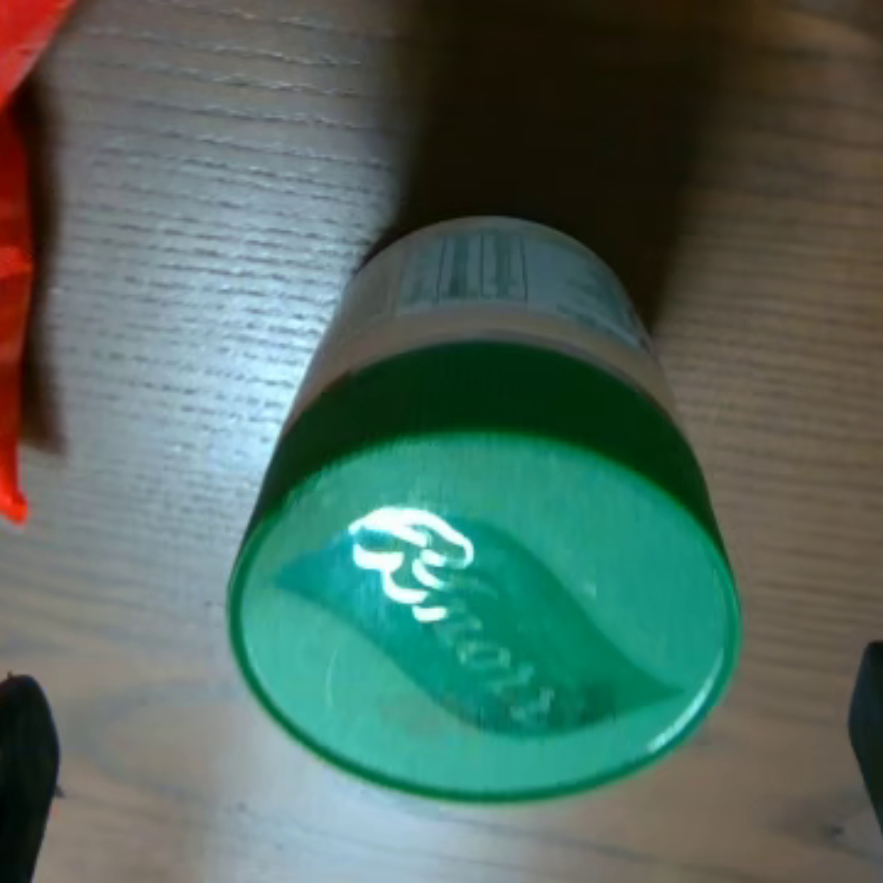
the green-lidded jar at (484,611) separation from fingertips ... 1.6cm
